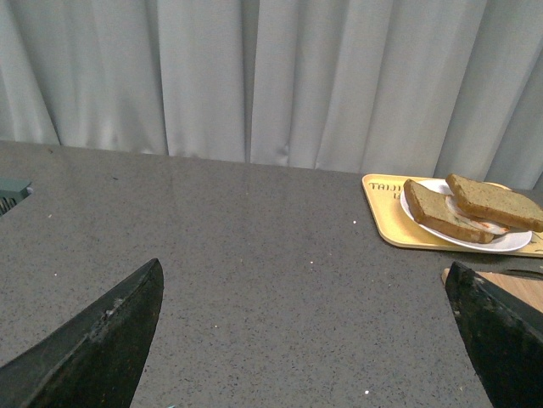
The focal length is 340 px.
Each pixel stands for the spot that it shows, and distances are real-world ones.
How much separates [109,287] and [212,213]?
206 mm

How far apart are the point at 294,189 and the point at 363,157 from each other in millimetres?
166

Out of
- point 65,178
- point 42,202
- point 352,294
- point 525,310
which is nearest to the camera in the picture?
point 525,310

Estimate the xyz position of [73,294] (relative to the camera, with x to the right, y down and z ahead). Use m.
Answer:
(-0.242, 0.105, 0.411)

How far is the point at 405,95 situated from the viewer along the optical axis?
24.76 inches

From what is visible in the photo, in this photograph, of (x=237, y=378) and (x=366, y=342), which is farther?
(x=366, y=342)

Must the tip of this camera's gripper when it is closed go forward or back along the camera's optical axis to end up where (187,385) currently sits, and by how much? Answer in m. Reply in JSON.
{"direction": "forward", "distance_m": 0.223}

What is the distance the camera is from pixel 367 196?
63.2 cm

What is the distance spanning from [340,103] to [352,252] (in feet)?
0.956

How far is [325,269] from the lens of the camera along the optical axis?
1.547ft

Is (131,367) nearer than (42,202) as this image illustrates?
Yes

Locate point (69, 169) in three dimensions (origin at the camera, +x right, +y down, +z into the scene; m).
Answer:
(-0.408, -0.080, 0.681)

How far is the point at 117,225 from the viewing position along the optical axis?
53.3cm

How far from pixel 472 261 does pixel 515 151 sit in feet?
1.102

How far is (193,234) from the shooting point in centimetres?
52.7

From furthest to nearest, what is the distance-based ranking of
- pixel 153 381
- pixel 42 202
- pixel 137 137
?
1. pixel 137 137
2. pixel 42 202
3. pixel 153 381

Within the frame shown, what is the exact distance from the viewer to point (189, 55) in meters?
0.626

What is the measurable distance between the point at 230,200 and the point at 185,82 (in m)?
0.250

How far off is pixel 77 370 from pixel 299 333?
343mm

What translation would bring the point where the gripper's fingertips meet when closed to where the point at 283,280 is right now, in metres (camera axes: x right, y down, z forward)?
(0.006, 0.076, 0.349)

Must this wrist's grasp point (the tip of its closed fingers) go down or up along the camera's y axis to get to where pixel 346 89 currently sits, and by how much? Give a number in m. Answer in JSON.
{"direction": "up", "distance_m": 0.237}

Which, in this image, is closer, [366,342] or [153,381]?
[153,381]

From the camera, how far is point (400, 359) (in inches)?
13.93

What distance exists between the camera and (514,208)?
53.2 centimetres

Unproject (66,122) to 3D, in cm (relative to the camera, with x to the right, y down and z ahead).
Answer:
(-45.5, -19.1, 74.8)

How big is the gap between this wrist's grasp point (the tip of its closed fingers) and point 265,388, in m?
0.274

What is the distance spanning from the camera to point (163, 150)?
30.00 inches
